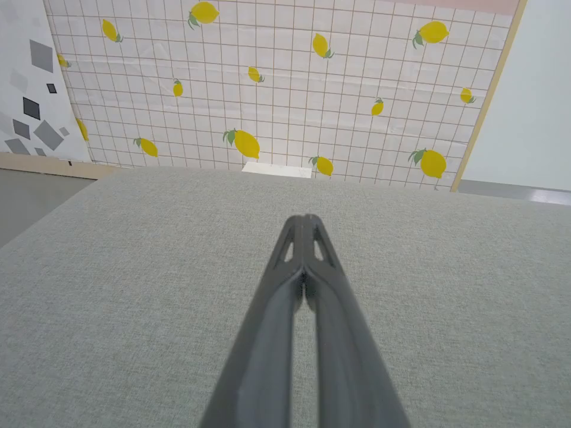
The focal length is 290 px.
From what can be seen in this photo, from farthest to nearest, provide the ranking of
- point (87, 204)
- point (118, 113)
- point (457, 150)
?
point (118, 113)
point (457, 150)
point (87, 204)

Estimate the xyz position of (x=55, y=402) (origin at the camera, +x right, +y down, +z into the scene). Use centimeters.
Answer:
(-14.1, 11.5, 17.6)

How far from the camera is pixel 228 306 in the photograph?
0.766 ft

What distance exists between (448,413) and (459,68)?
2.738ft

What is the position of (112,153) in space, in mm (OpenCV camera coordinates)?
(-610, -216, 1021)

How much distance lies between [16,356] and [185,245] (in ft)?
0.48

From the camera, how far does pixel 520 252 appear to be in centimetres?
29.6

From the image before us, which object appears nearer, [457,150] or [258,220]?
[258,220]

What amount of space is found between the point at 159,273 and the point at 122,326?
0.05m

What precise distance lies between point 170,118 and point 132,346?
0.85 metres

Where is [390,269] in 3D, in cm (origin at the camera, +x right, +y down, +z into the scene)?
(9.7, 5.2, 27.1)

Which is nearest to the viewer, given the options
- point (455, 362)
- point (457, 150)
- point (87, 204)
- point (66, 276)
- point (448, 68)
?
point (455, 362)

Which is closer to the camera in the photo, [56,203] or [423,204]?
[423,204]

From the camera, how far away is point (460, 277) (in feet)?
0.86

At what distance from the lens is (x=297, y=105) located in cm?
84.5

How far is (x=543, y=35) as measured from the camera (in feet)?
2.62

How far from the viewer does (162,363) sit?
0.643 ft

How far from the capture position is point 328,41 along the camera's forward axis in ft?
2.43

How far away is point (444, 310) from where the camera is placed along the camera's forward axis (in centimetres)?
23.3

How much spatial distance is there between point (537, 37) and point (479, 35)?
1.012 ft

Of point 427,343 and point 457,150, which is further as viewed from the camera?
point 457,150

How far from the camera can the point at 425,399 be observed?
0.18m

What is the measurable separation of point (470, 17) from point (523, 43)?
306mm
